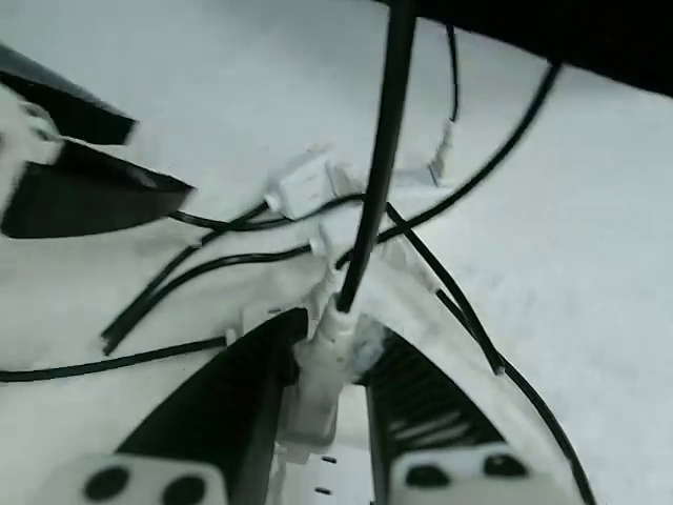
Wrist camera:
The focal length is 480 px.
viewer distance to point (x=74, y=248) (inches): 11
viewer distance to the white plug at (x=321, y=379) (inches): 5
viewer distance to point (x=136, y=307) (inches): 10
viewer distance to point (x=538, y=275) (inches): 11
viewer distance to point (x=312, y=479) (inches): 8
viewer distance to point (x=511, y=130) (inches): 15
